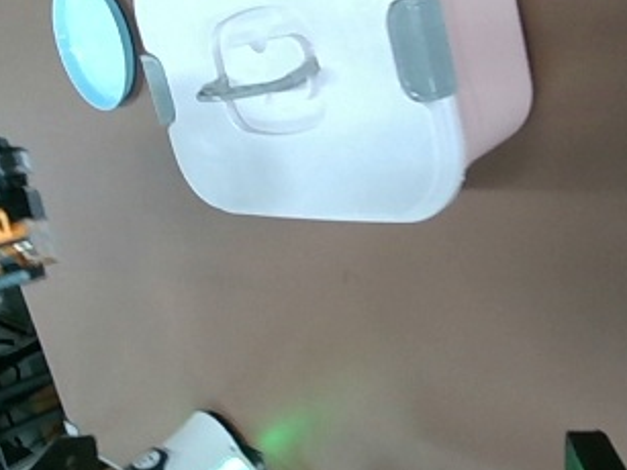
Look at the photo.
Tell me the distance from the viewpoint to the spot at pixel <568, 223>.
628 mm or so.
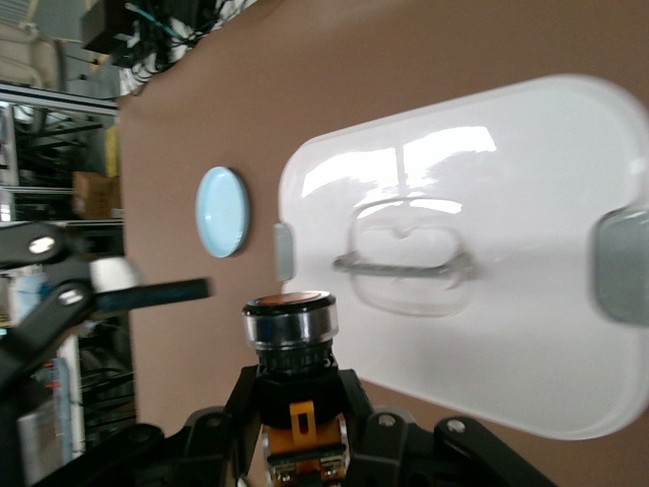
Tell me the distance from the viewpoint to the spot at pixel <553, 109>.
243 mm or so.
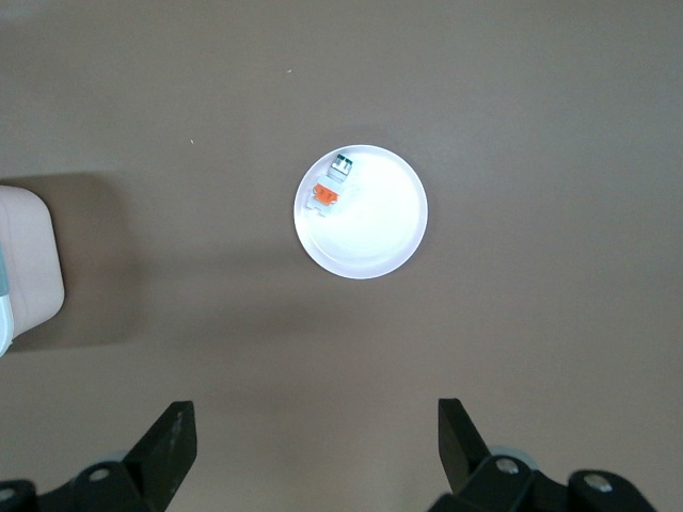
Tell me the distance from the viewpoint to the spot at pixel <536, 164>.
571 mm or so.
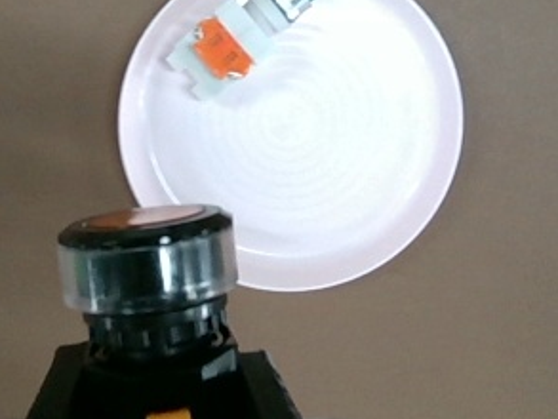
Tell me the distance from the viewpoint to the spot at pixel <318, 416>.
452 mm or so.
